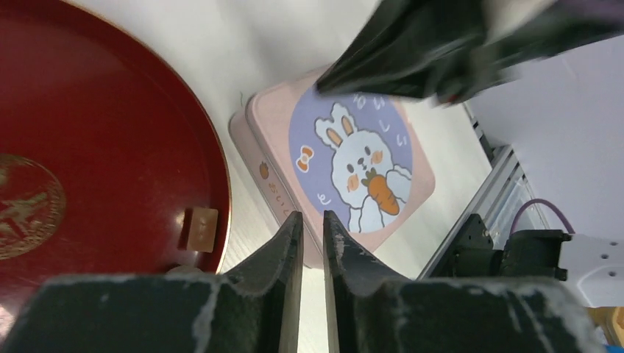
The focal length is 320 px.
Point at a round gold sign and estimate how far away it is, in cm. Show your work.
Pixel: (31, 189)
Edge pixels: (33, 161), (33, 248)
Apparent span = 248 - 161 = 87 px
True span ~ 6.1 cm
Distance from the camera = focal length * true span / apparent span = 320 * 6.1 / 87 = 22.4 cm
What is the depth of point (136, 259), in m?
0.246
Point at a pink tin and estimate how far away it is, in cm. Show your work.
Pixel: (330, 148)
Edge pixels: (295, 81), (381, 242)
Apparent span = sqrt((381 - 295)**2 + (242 - 81)**2) = 183 px
True span ~ 17.7 cm
Distance from the camera = focal length * true span / apparent span = 320 * 17.7 / 183 = 31.0 cm
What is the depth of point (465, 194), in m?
0.521
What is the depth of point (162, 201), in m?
0.264
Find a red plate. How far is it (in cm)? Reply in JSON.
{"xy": [113, 159], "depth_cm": 24.9}
